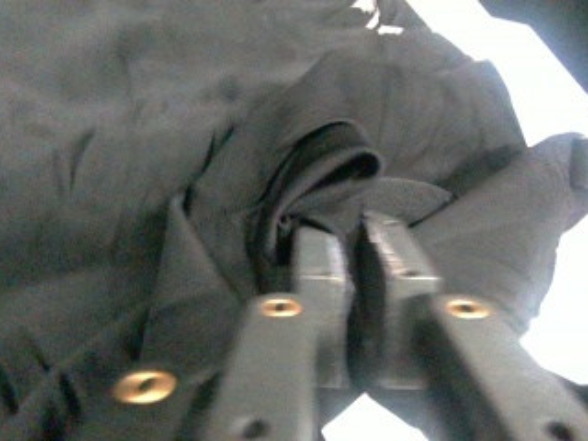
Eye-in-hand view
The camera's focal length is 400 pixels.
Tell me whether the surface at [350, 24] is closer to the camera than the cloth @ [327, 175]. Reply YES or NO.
NO
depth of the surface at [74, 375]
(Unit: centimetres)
The surface at [74, 375] sits about 8.0 cm away.
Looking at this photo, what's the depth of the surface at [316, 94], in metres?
0.141 m from the camera.
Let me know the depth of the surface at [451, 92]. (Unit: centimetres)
18.5 cm or so.
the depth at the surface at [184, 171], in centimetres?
Maybe 11.6 cm.
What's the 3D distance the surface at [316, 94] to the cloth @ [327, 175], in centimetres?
Around 4.4 cm.
